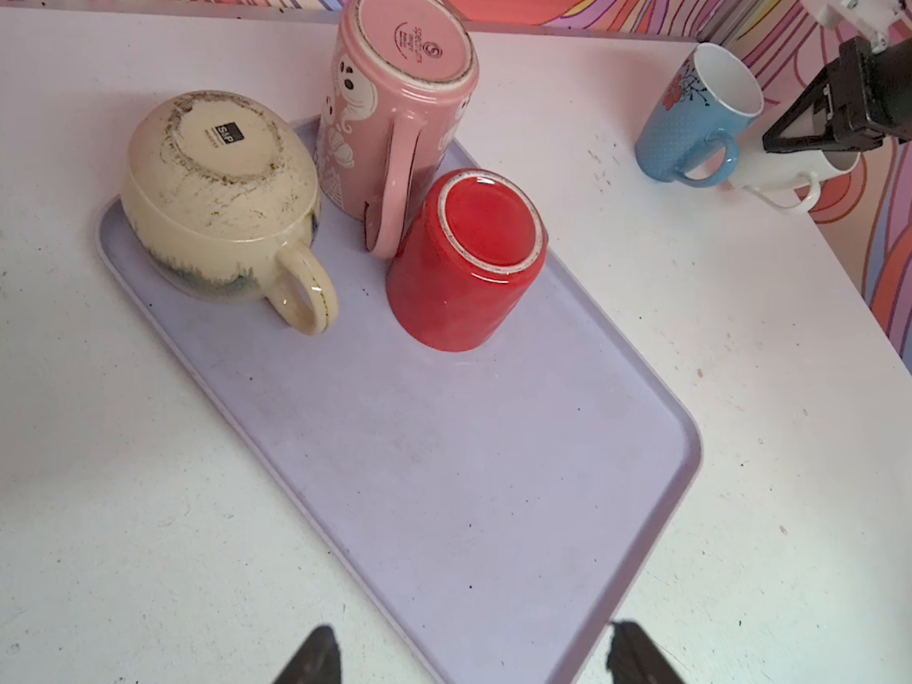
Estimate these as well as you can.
Query: The tray @ [490, 473] left of the jaws?
(1) No (2) Yes
Result: (1) No
Query: Ignoring left and right, is the pink mug @ [405, 59] up or down from the red mug @ [469, 261] in the picture?
(1) down (2) up
Result: (2) up
Query: So, are my fingers currently right of the pink mug @ [405, 59]?
(1) Yes (2) No
Result: (1) Yes
Query: Is the pink mug @ [405, 59] down or up from the tray @ [490, 473], going by the image?
(1) down (2) up
Result: (2) up
